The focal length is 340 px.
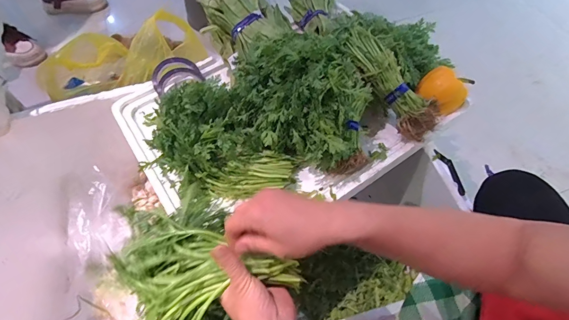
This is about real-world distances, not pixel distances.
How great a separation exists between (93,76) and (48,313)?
24.87 inches

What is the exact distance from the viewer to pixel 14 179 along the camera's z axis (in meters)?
0.723

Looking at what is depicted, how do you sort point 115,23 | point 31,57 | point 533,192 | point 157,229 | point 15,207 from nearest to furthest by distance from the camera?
1. point 157,229
2. point 533,192
3. point 15,207
4. point 31,57
5. point 115,23

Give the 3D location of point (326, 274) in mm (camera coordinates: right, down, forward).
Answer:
(93, 253, 748)

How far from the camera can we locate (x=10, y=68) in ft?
3.886

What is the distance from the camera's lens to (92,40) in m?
0.900

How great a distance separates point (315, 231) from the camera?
0.316 meters

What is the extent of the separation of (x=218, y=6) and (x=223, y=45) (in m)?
0.069

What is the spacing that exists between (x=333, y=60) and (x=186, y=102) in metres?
0.232

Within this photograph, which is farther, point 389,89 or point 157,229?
point 389,89

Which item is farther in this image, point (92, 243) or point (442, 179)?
point (92, 243)

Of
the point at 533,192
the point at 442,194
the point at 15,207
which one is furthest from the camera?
the point at 15,207

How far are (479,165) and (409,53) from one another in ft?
1.578

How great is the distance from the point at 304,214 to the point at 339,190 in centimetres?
24.2

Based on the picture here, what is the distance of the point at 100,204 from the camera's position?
2.634ft

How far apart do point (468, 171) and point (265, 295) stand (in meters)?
0.802

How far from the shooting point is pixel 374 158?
583mm

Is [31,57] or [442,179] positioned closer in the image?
[442,179]

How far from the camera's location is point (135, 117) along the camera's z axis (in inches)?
26.08

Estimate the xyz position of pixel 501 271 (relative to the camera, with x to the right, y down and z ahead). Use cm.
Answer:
(19.6, 10.0, 30.7)

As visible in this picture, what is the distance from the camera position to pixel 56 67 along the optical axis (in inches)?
33.64

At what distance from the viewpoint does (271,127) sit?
55.0 centimetres

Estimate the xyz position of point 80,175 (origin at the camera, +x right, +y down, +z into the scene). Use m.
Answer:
(-0.489, 0.037, 0.814)
